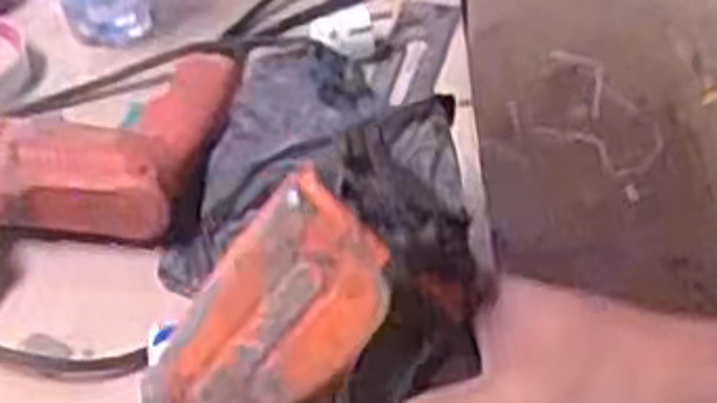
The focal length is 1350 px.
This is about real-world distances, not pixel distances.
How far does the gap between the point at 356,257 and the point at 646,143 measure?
5.347ft

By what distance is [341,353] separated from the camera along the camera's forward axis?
40.0 cm

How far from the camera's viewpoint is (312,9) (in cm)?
98.0

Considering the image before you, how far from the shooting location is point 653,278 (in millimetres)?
1825

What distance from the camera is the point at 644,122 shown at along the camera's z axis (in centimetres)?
200.1

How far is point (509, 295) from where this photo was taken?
41.4 cm

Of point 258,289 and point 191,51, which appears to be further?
point 191,51

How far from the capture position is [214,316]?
0.414m

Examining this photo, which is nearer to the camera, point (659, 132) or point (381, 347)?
point (381, 347)

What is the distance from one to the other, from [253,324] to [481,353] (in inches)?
2.72

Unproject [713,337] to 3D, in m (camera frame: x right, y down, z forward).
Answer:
(0.104, 0.040, 0.400)

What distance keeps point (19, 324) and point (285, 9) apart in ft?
1.066

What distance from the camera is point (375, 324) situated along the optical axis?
39.5 cm

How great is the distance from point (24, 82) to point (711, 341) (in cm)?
64.1

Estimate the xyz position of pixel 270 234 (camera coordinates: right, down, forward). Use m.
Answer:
(-0.026, 0.010, 0.400)

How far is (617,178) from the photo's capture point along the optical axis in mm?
1899

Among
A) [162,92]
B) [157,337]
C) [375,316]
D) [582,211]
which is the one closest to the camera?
[375,316]

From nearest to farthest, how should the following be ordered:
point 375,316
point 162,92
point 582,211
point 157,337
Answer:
1. point 375,316
2. point 157,337
3. point 162,92
4. point 582,211

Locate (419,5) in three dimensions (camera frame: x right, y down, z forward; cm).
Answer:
(4.4, -14.3, 98.9)

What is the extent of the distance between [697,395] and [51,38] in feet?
2.323

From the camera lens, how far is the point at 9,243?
814mm

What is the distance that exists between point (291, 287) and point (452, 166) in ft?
1.313

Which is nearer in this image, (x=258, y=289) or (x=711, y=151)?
(x=258, y=289)
